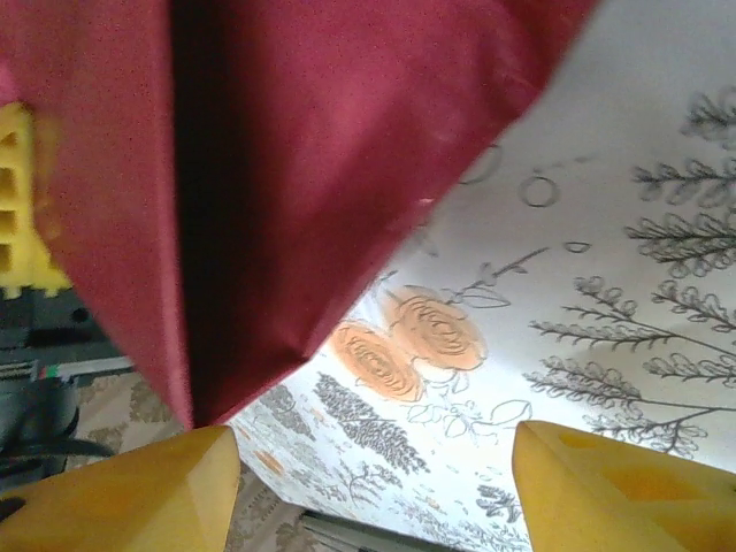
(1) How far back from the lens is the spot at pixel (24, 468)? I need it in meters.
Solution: 0.177 m
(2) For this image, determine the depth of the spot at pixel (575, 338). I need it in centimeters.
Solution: 9.2 cm
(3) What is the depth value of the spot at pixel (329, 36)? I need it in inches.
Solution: 3.1 in
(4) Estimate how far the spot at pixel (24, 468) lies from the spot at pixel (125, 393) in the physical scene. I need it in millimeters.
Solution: 493 mm
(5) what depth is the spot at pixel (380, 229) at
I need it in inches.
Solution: 3.7 in
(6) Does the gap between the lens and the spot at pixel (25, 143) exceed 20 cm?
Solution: no
